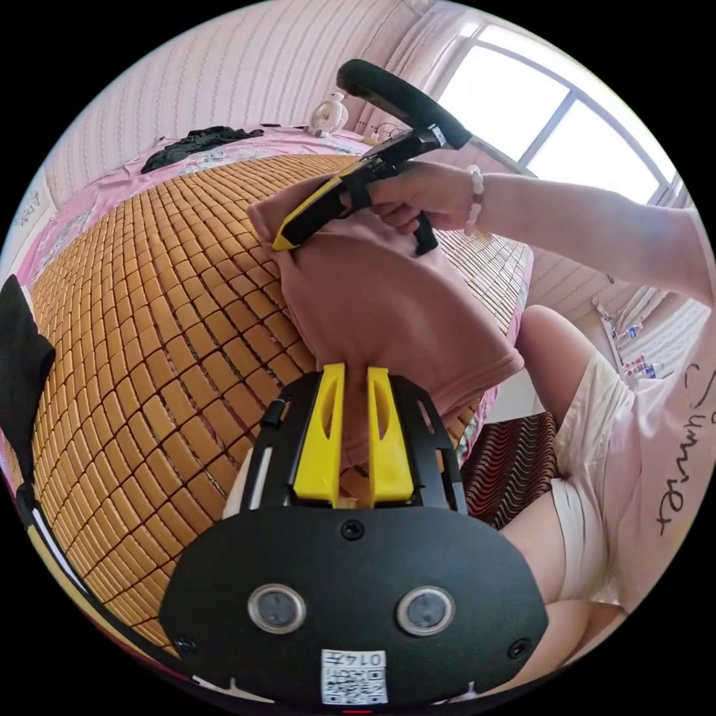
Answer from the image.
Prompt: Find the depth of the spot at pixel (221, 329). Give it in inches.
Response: 8.3 in

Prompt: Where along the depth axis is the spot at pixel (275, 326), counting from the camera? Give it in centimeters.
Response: 23.5 cm

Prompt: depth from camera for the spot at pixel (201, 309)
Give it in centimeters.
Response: 21.3 cm

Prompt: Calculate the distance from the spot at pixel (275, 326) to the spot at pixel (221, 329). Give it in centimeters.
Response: 6.6 cm

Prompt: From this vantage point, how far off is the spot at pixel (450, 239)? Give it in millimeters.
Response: 520 mm

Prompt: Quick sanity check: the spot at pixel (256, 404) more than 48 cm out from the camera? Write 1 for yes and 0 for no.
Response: 0

